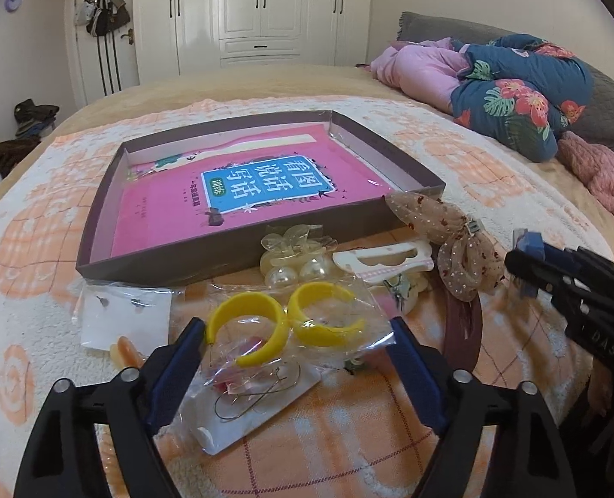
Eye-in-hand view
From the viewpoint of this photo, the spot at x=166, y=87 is 82 cm away.
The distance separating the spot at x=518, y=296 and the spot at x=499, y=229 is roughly 11 cm.
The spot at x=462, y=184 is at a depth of 30 cm.
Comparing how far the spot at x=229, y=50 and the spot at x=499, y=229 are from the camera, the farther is the spot at x=229, y=50.
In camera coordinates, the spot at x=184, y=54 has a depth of 176 cm.
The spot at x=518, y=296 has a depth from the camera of 15 cm.
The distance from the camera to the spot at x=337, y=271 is 15 cm.
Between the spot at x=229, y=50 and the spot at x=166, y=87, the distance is 164 cm.
